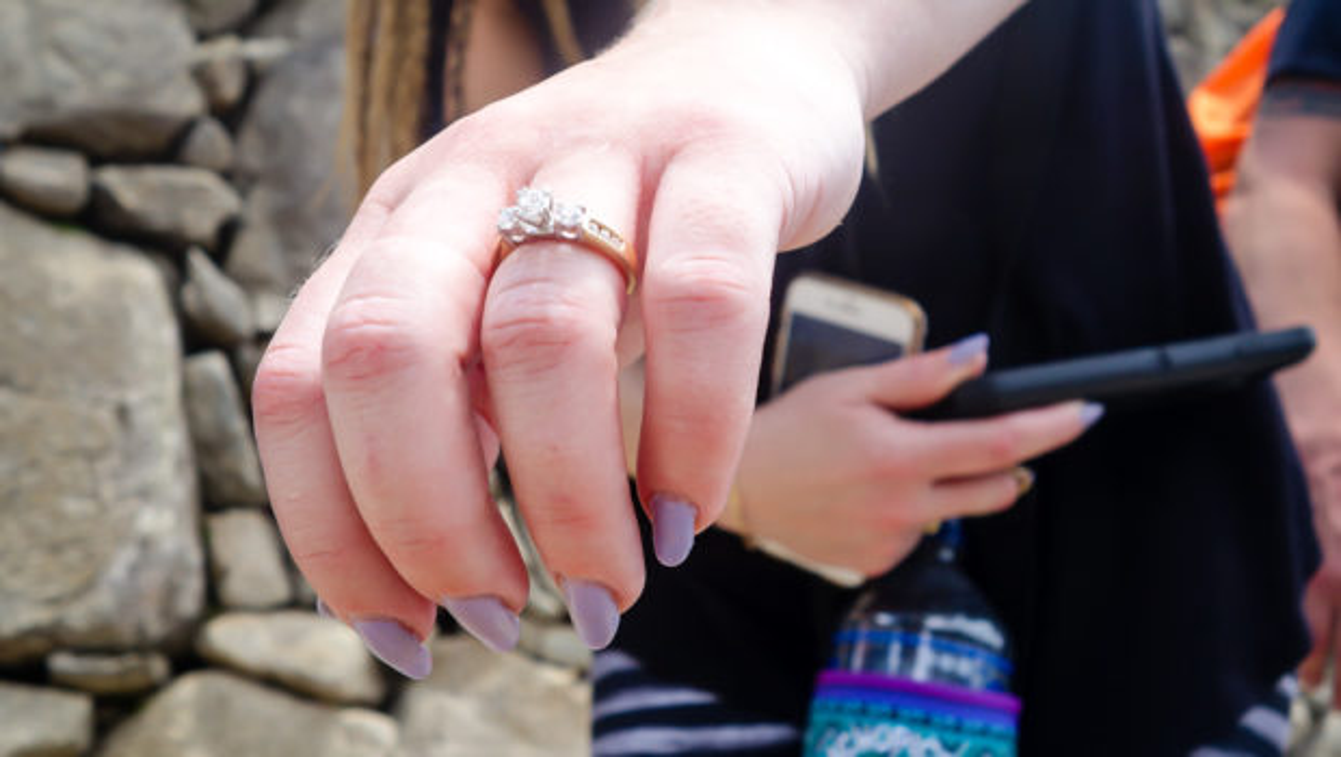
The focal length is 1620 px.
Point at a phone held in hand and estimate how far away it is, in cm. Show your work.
Pixel: (833, 347)
Edge pixels: (801, 567), (851, 282)
Apparent size = √((851 - 801)² + (567 - 282)²) = 289 px
Actual size ≈ 10.5 cm
Depth = focal length × actual size / apparent size = 1620 × 10.5 / 289 = 58.9 cm
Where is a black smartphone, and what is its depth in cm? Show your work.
Pixel: (1132, 375)
Edge pixels: (911, 414), (1313, 344)
Apparent size = √((1313 - 911)² + (414 - 344)²) = 408 px
Actual size ≈ 14.0 cm
Depth = focal length × actual size / apparent size = 1620 × 14.0 / 408 = 55.6 cm
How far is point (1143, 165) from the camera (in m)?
0.575
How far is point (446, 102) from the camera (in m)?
0.654
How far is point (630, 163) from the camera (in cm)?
37.9
